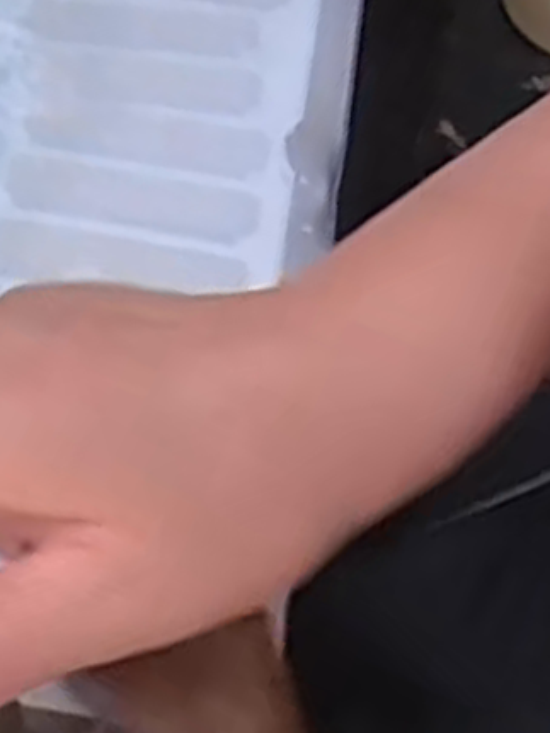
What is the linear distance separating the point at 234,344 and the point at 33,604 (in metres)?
0.07

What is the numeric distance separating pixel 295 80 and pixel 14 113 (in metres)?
0.11

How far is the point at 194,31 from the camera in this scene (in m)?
0.49

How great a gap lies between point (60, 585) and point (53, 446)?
2.7 centimetres

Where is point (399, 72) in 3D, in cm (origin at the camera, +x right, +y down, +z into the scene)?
(11.0, -25.9, 106.9)

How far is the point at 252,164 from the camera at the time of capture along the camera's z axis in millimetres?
467

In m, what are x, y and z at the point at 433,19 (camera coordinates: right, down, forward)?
(0.136, -0.297, 1.037)

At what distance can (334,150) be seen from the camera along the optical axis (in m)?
0.48

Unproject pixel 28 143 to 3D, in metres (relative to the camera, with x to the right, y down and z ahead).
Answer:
(-0.094, -0.085, 0.455)

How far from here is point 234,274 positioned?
0.44 metres

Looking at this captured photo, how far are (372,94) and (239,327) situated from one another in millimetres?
853

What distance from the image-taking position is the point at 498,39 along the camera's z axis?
3.374 ft

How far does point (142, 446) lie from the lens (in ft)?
0.79

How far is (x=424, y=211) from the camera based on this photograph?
0.984 ft

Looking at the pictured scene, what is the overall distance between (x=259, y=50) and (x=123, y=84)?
0.06 m

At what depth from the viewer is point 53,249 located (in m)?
0.44

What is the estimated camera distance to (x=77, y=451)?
0.24m
